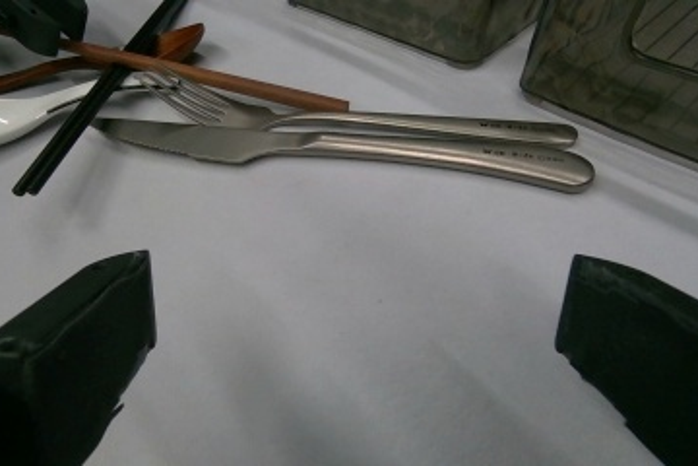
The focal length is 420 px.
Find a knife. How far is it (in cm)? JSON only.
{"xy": [539, 166], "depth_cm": 15.5}
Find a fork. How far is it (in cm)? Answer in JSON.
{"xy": [210, 109], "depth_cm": 21.0}
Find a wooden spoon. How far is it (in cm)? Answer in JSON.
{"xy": [177, 43], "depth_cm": 23.3}
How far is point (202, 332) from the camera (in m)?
0.137
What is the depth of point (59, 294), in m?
0.064
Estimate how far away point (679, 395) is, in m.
0.064
